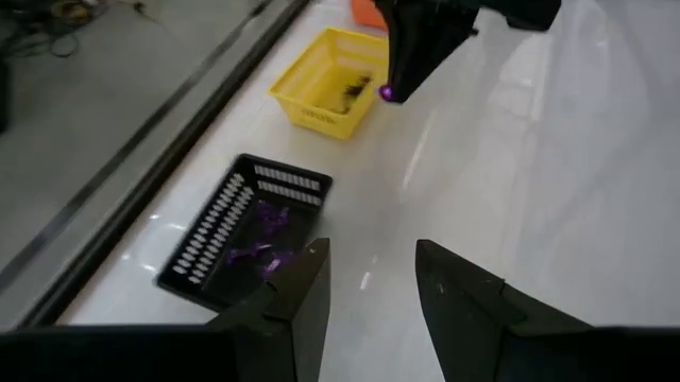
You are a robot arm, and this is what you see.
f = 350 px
Query: How far does the yellow basket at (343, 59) sit from the gripper fingertips in mm? A rough figure will do. Leave out the unit.
Result: 446
